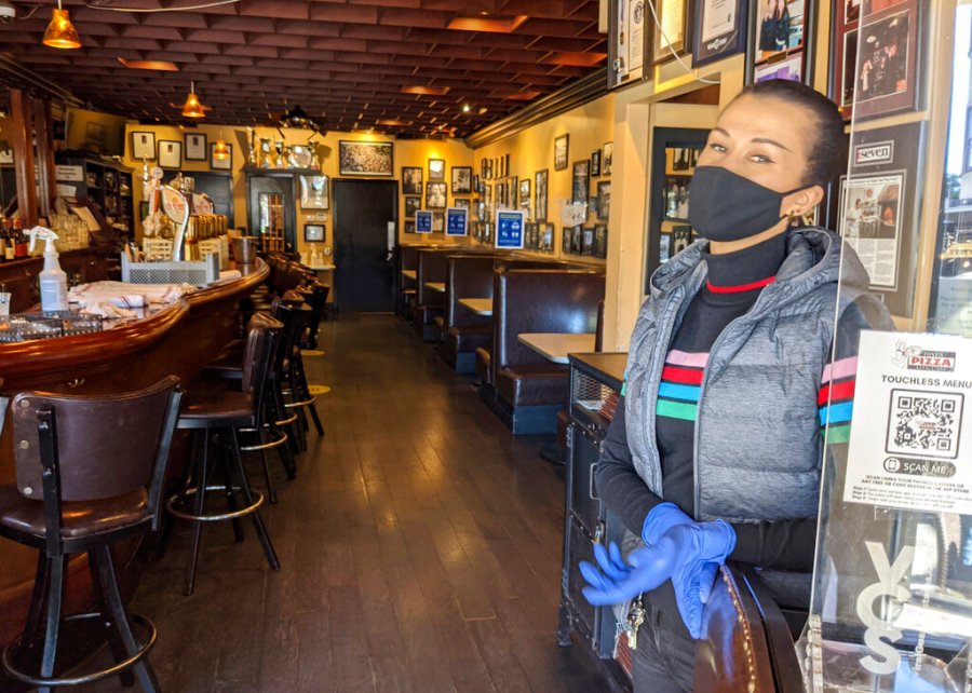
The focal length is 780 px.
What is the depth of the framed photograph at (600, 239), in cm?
788.7
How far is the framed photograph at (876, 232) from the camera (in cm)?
94.0
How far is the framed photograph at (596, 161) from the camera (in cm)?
795.3
